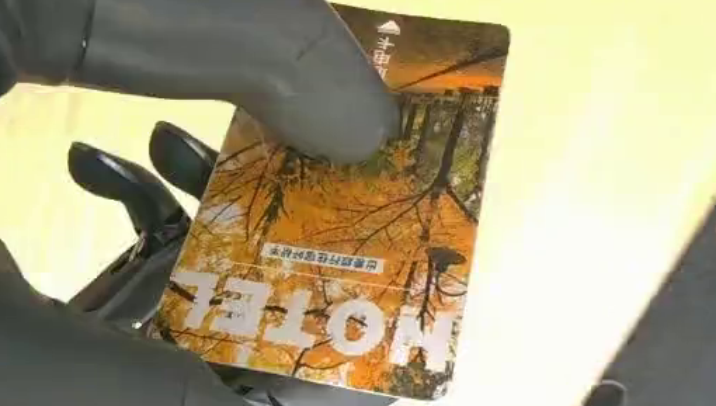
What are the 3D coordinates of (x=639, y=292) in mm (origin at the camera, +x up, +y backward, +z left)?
(-69, -451, -214)

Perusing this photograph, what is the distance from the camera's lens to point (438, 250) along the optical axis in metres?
0.105

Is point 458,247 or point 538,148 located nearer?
point 458,247

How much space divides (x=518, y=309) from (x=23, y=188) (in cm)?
30.2

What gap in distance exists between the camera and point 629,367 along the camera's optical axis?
2036 mm

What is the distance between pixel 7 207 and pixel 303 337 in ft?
0.675

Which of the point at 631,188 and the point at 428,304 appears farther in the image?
the point at 631,188

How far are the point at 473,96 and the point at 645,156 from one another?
1.028 feet

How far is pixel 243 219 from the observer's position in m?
0.115

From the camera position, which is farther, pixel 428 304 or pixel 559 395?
pixel 559 395

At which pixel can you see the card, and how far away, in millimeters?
[351,243], 109 millimeters

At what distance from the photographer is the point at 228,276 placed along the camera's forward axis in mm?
110

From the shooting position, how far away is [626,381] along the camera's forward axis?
81.58 inches

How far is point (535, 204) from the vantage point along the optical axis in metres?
0.370

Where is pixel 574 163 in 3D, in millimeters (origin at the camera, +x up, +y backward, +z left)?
(24, -366, -132)

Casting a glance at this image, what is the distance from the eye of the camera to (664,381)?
2163mm

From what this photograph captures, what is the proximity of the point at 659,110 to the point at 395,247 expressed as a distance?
328 millimetres

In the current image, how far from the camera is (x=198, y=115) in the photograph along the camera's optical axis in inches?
10.48
